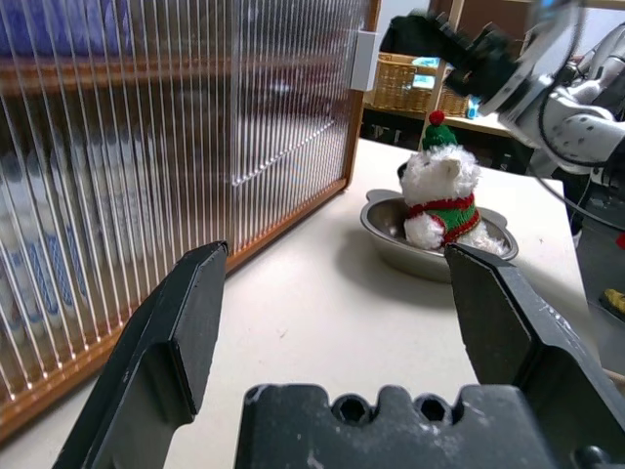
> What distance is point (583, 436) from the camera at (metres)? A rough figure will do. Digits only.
0.06
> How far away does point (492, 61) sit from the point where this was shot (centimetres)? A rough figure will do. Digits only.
36
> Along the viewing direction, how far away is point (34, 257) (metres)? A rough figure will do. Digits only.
0.18
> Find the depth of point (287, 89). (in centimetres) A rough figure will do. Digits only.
33
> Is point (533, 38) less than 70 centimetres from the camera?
yes
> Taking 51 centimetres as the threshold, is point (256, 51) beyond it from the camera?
no
